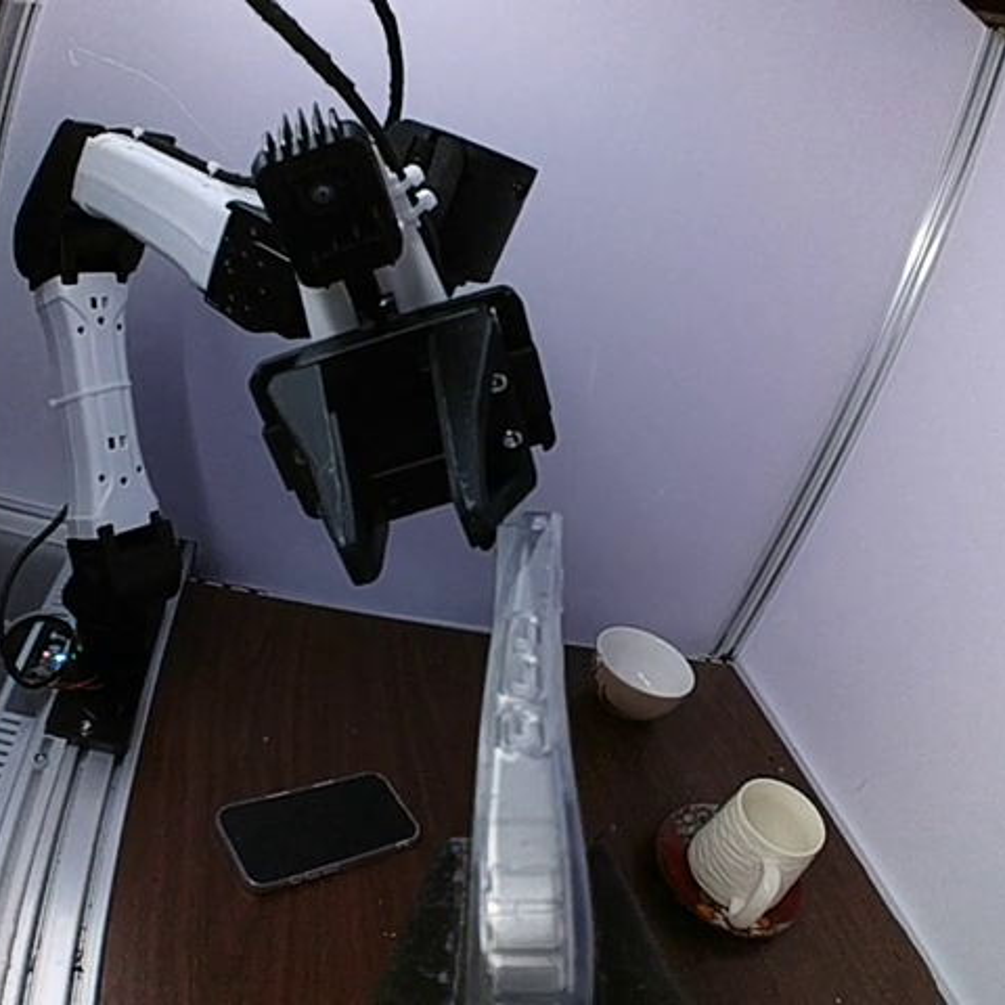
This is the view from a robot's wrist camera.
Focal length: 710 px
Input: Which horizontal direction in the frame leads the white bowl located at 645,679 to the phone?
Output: left
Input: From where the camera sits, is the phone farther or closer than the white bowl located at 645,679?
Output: closer
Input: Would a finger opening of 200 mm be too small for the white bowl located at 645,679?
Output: no
